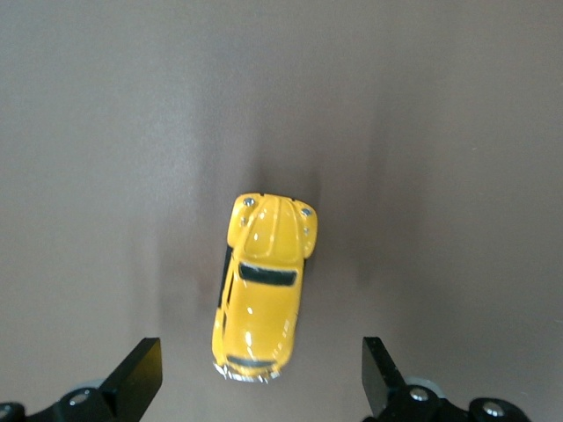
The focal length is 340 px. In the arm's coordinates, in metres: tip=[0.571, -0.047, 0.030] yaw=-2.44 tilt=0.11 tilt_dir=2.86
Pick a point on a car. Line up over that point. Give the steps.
Car: at (261, 288)
Spot straight below the gripper: (262, 334)
Error right in the image ≈ 0.000 m
Error up in the image ≈ 0.025 m
Image right, in the arm's axes = (cos(yaw), sin(yaw)) = (cos(-2.44), sin(-2.44)) = (-0.764, -0.645)
Image up, in the arm's axes = (-sin(yaw), cos(yaw)) = (0.645, -0.764)
Move = error right × image right + error up × image up = 0.000 × (-0.764, -0.645) + 0.025 × (0.645, -0.764) = (0.016, -0.019) m
New position = tip + move = (0.571, -0.047) + (0.016, -0.019) = (0.587, -0.066) m
Length of the move = √(0.016² + (-0.019)²) = 0.025 m
Lined up before moving (within 0.02 m)? 0.025 ≥ 0.02, so no
